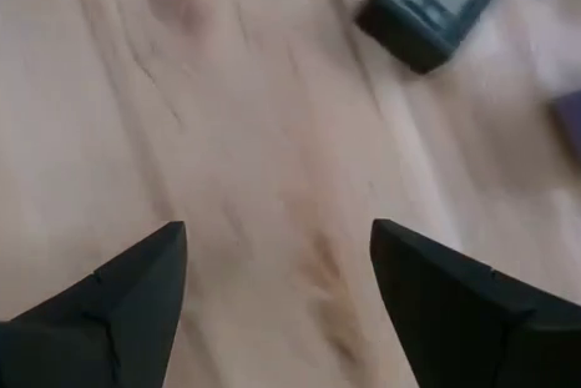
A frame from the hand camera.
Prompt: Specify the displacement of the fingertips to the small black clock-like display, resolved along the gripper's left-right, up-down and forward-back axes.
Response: 1.8 inches to the right, then 2.2 inches up, then 1.9 inches forward

